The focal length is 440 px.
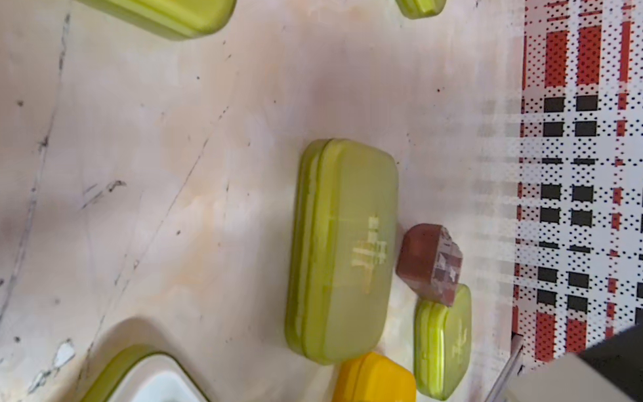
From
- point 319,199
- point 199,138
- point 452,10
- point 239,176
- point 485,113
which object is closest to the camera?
point 199,138

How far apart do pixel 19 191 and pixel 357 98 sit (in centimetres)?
19.0

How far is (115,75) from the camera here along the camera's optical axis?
12.1cm

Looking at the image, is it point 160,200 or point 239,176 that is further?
point 239,176

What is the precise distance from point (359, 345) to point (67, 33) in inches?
7.36

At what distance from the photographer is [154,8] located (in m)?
0.110

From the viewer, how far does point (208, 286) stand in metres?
0.164

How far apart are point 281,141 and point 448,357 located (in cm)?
23.2

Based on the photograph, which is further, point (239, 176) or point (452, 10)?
point (452, 10)

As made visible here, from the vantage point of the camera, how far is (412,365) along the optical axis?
361 millimetres

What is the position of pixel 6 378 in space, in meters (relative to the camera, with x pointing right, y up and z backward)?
(-0.081, -0.044, -0.101)

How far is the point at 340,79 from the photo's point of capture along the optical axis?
23.8cm

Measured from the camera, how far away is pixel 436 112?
14.37 inches

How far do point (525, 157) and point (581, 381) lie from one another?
24.40 inches

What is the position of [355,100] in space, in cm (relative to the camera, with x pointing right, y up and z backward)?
(1.6, 5.2, -25.4)

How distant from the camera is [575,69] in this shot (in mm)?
667

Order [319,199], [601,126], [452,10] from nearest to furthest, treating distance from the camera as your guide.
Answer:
[319,199] → [452,10] → [601,126]

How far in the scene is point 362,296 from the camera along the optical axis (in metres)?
0.226

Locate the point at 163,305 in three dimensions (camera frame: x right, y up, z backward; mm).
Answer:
(-54, -34, -145)

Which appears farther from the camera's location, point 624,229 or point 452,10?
point 624,229

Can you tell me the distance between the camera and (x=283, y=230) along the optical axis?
204mm

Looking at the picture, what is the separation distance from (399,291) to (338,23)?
17.8cm

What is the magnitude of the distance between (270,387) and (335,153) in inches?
4.08
